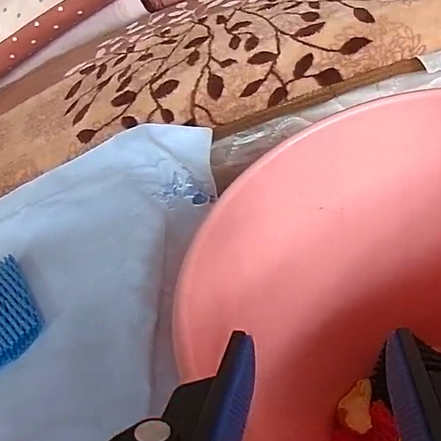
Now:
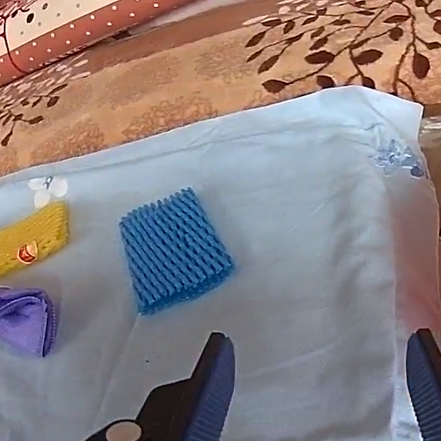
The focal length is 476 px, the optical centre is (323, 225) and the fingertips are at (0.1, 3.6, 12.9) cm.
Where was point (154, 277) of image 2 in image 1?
out of view
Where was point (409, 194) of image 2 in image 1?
[191, 223]
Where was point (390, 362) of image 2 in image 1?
[148, 397]
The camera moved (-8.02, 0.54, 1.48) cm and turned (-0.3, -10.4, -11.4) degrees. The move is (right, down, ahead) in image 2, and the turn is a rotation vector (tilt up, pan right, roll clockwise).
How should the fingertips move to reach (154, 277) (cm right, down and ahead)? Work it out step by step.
Same point in image 1: out of view, so can't triangulate
Depth by eye ≈ 25.1 cm
Right of the camera ≈ -9.3 cm
Down from the camera ≈ 2.9 cm
From the fingertips = (right, down, depth) - fingertips = (-9.3, 2.9, 25.1) - (0.1, 3.6, 12.9) = (-9.4, -0.7, 12.2) cm
If I closed now, would that point be between the fingertips? no
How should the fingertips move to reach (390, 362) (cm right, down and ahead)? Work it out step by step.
Same point in image 1: (148, 397)
Lens distortion: too large to triangulate
Depth by eye ≈ 18.0 cm
Right of the camera ≈ 2.6 cm
Down from the camera ≈ 5.4 cm
From the fingertips = (right, down, depth) - fingertips = (2.6, 5.4, 18.0) - (0.1, 3.6, 12.9) = (2.5, 1.8, 5.1) cm
If I closed now, would that point be between the fingertips? no
